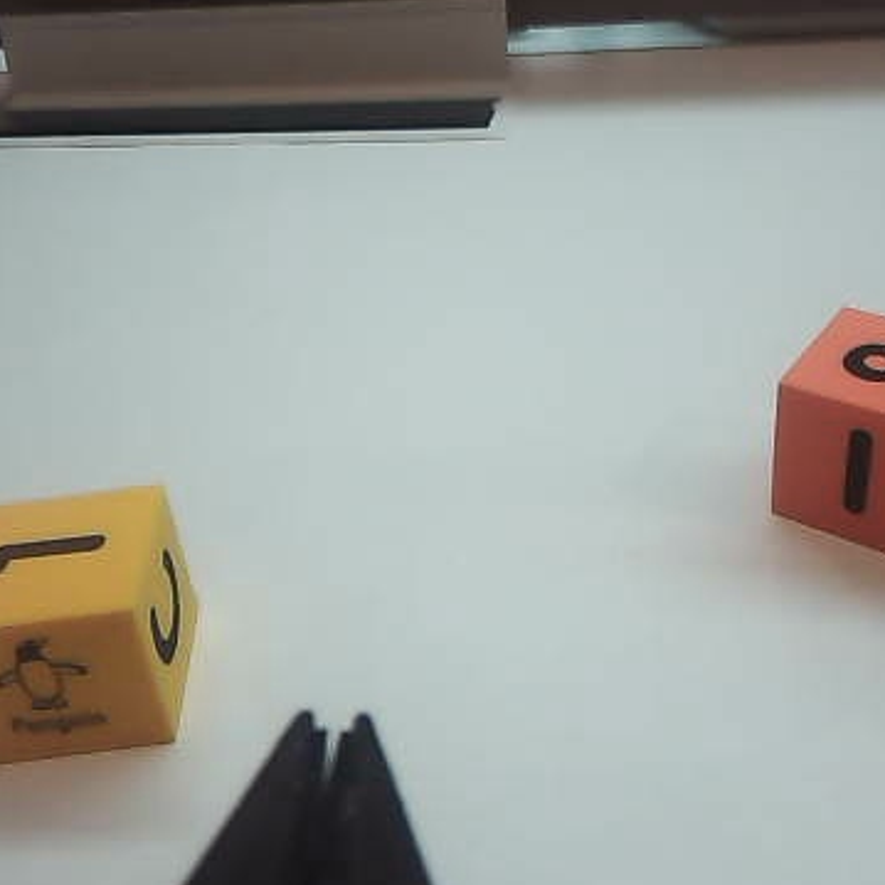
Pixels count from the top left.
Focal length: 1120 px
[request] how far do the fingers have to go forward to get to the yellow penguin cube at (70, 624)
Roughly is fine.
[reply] 14 cm
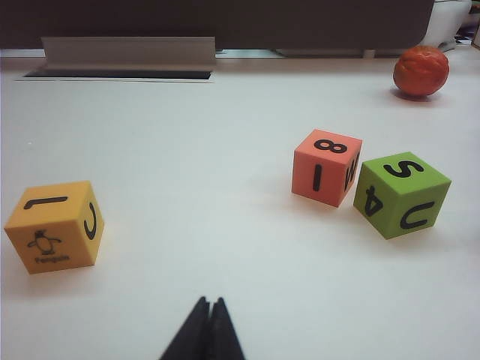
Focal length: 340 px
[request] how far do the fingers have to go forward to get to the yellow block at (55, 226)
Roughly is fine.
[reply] 13 cm
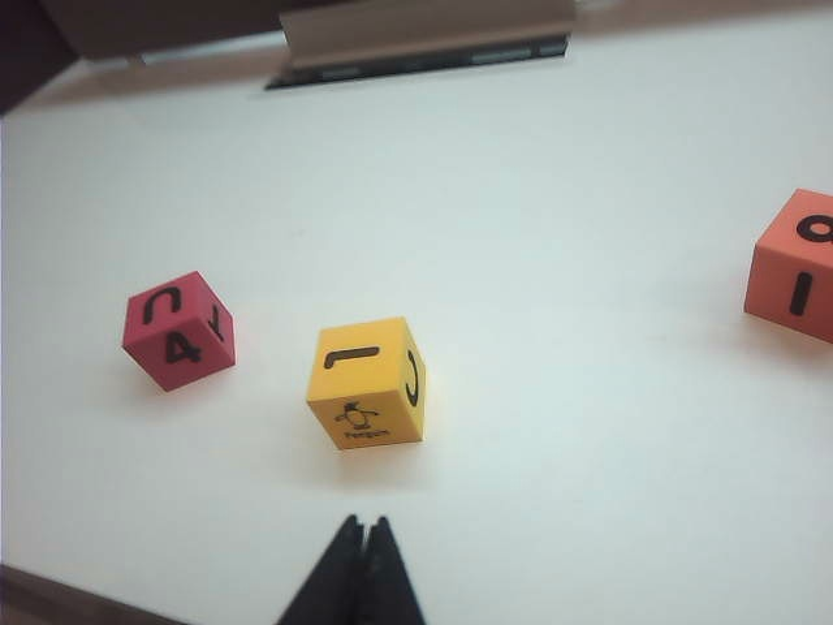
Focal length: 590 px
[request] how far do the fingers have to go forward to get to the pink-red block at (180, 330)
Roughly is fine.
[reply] 25 cm
